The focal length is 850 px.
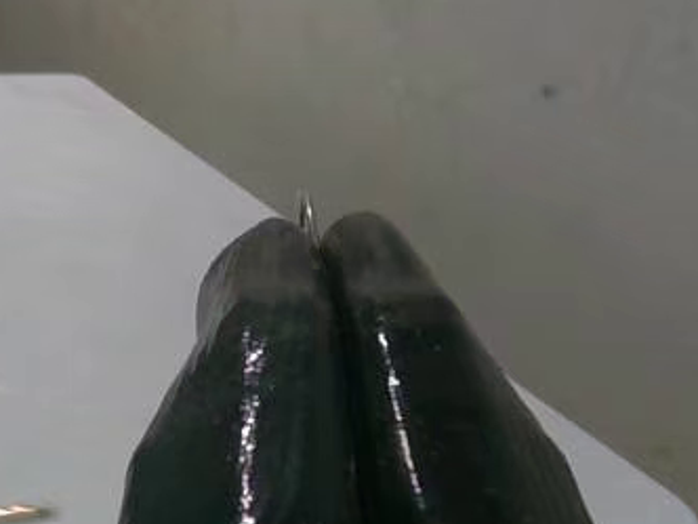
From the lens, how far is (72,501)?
0.293 m

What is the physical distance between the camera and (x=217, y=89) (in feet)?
2.891

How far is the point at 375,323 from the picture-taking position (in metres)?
0.073

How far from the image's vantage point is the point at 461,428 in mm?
66

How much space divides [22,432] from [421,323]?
0.955ft

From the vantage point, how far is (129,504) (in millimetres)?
62

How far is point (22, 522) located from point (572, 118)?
405 mm

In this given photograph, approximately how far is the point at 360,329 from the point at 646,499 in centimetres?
31.7

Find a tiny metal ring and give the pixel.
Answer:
(303, 209)

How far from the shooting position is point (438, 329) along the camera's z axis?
7.4 centimetres

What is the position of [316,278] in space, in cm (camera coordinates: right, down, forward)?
(-0.3, 0.2, 8.3)

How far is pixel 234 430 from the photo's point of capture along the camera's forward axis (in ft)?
0.205

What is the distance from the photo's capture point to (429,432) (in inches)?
2.58

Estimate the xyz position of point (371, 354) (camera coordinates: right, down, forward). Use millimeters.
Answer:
(2, 7, 71)

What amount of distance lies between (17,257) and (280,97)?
1.323 feet
